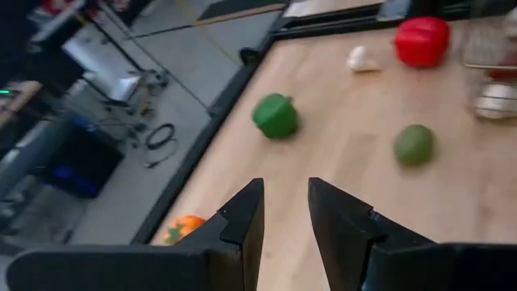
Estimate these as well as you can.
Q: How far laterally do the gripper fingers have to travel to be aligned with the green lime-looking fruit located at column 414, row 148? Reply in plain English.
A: Measured left/right from the fingertips, the green lime-looking fruit located at column 414, row 148 sits 20.1cm to the right.
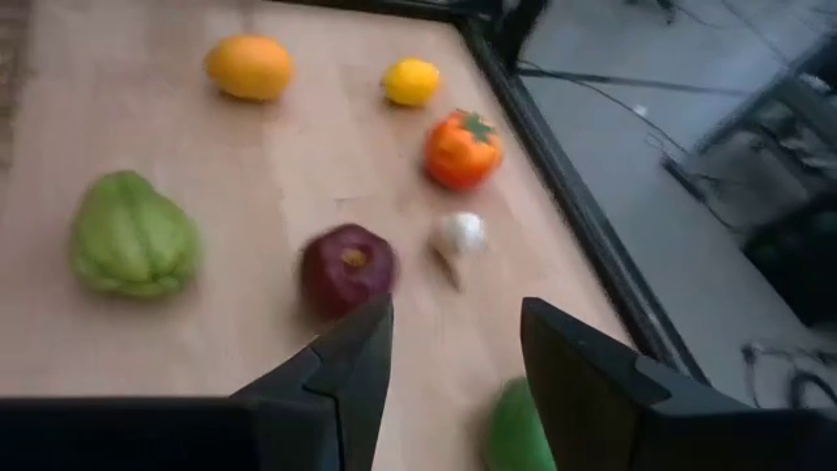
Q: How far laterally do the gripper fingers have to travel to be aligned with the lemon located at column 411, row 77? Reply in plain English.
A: Measured left/right from the fingertips, the lemon located at column 411, row 77 sits 2.4cm to the left.
